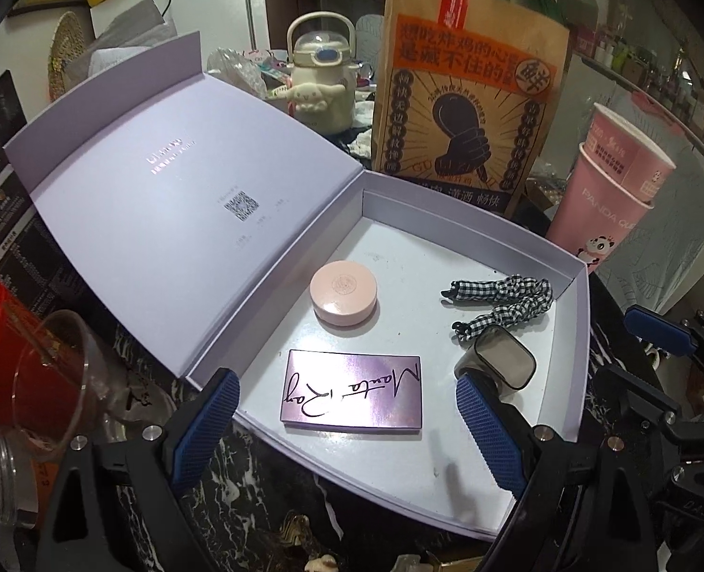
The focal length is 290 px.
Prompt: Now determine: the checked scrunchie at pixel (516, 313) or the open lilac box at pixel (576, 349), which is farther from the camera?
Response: checked scrunchie

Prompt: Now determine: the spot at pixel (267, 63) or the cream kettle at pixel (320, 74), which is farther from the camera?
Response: spot at pixel (267, 63)

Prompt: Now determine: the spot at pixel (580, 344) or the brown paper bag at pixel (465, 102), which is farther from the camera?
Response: brown paper bag at pixel (465, 102)

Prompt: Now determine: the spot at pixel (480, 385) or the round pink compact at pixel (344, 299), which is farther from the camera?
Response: round pink compact at pixel (344, 299)

